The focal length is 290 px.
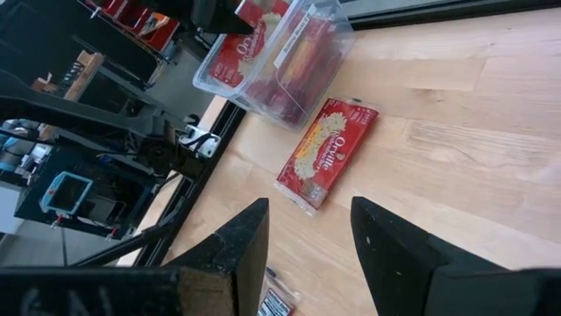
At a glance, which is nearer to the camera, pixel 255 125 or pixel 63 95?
pixel 255 125

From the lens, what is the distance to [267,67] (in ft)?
1.30

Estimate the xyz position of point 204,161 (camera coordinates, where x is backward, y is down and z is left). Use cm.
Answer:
(-60.5, 0.3, 16.4)

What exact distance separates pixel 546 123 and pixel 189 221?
570 mm

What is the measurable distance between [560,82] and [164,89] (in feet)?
13.12

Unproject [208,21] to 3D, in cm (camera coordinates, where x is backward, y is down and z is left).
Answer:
(-35.0, -17.2, 9.1)

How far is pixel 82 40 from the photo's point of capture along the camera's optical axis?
3.39 metres

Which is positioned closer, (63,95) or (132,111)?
(63,95)

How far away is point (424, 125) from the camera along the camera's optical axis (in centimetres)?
34.9

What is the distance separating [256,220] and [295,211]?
1.125ft

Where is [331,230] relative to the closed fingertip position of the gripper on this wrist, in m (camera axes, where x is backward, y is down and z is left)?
(-0.258, 0.073, -0.055)

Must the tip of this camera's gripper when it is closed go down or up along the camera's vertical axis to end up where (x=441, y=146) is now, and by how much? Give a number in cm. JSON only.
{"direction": "up", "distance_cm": 3.4}

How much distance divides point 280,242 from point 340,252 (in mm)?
99

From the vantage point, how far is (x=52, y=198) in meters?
2.06

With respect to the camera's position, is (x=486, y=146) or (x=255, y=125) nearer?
(x=486, y=146)

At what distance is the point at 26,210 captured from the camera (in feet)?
6.66

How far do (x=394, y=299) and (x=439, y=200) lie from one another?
0.878 feet

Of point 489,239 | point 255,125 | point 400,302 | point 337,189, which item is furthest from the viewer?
point 255,125

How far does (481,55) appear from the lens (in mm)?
340

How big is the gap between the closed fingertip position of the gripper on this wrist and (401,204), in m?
0.25

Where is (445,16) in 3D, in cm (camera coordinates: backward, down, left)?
(-39.1, -20.0, -22.9)

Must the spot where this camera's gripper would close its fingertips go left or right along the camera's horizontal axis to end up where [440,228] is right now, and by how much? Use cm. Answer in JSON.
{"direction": "right", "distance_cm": 15.3}

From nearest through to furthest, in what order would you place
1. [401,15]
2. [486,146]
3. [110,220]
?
[486,146] < [401,15] < [110,220]

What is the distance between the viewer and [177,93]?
3.34 metres

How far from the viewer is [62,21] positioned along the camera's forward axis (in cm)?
325.6

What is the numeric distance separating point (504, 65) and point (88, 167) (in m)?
2.61

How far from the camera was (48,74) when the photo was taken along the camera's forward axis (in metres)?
3.21
